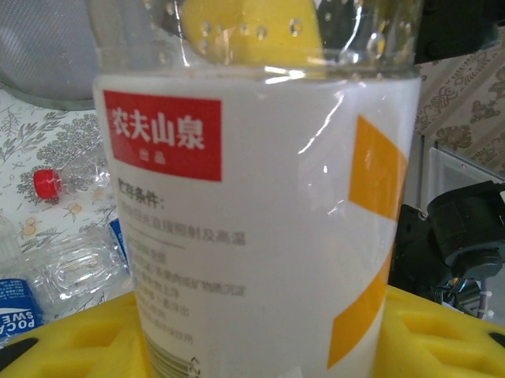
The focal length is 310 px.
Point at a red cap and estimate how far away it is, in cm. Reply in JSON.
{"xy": [46, 179], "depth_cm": 31.7}
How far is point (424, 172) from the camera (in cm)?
54.9
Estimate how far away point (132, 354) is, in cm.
6.6
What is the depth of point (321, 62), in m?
0.052
